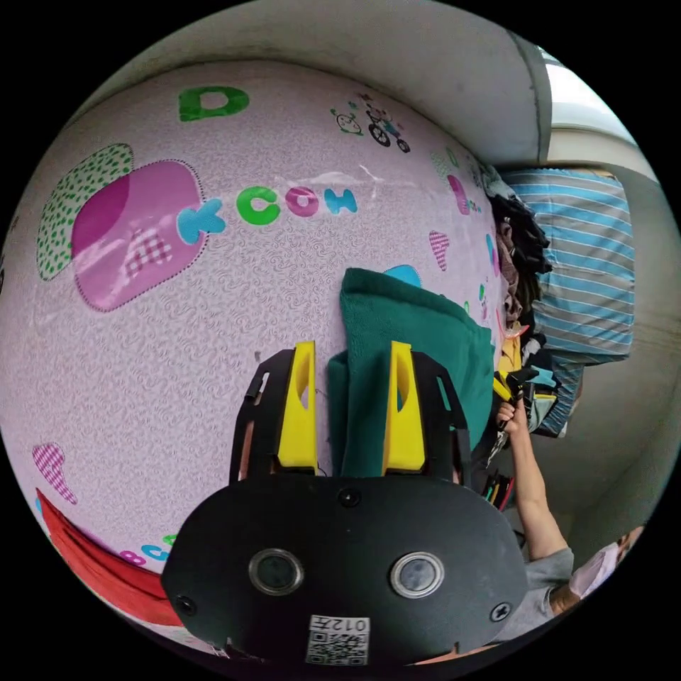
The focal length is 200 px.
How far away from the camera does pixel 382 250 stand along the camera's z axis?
267 mm

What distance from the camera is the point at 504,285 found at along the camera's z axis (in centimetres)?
77.2

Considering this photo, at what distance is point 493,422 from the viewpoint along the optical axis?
61.9 cm

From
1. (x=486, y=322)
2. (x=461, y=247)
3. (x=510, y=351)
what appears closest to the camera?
(x=461, y=247)

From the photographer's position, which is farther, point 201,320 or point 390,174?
point 390,174

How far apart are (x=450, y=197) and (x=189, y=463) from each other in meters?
0.731

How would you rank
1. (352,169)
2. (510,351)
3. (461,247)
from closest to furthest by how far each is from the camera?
(352,169), (461,247), (510,351)

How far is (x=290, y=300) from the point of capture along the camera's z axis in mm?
198

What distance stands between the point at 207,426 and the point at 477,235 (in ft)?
2.792

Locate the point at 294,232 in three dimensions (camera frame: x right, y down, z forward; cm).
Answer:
(-5.3, -12.3, 19.0)

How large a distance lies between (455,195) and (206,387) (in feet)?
2.344

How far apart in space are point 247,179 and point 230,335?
0.164 m

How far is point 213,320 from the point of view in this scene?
15.6 cm

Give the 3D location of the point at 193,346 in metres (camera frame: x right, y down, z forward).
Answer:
(-0.134, -0.001, 0.148)

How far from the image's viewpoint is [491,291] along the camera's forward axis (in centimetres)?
65.9

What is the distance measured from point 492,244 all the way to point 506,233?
6.43 inches

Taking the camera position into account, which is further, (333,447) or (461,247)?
(461,247)

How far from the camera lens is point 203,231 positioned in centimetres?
13.8

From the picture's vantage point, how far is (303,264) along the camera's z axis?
201 millimetres

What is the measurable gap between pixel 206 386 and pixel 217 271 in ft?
0.346

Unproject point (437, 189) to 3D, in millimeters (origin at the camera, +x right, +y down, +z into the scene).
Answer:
(226, -383, 361)

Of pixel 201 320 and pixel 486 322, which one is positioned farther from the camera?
pixel 486 322

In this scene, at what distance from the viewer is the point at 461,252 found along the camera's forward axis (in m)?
0.442
